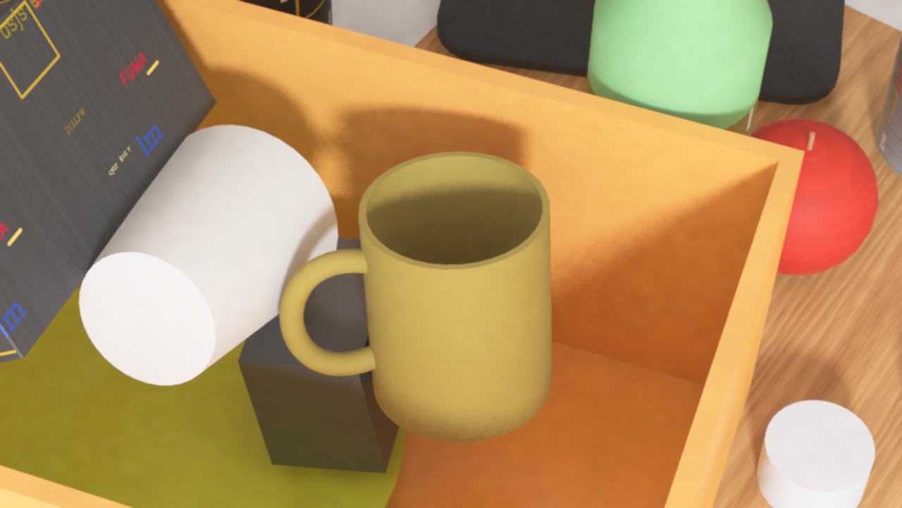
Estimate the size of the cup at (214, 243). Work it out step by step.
Physical span: about 11.8 cm
Opposite edges: (109, 362), (297, 152)
Span in the image = sqrt((297 - 109)^2 + (362 - 152)^2) = 282 px
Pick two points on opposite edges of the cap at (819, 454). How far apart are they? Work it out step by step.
Physical span: about 5.1 cm
Opposite edges: (760, 454), (874, 454)
Span in the image = 874 - 760 = 114 px
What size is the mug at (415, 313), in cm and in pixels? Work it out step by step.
Physical span: about 11.4 cm
Opposite edges: (413, 158), (417, 433)
Span in the image = sqrt((417 - 413)^2 + (433 - 158)^2) = 275 px
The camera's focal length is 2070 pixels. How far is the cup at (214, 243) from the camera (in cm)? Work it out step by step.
Depth = focal length * physical span / span in the image = 2070 * 11.8 / 282 = 86.6 cm
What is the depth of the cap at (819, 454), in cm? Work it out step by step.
Depth = focal length * physical span / span in the image = 2070 * 5.1 / 114 = 92.6 cm
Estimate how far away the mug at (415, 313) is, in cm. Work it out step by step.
Depth = focal length * physical span / span in the image = 2070 * 11.4 / 275 = 85.8 cm
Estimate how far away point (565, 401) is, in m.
0.978
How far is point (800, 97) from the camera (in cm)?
109.8
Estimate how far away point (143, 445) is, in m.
0.953
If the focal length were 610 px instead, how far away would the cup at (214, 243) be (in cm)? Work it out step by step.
Depth = focal length * physical span / span in the image = 610 * 11.8 / 282 = 25.5 cm
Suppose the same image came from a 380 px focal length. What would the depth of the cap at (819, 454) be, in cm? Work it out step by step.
Depth = focal length * physical span / span in the image = 380 * 5.1 / 114 = 17.0 cm
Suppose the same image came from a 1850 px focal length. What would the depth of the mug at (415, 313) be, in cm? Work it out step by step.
Depth = focal length * physical span / span in the image = 1850 * 11.4 / 275 = 76.7 cm
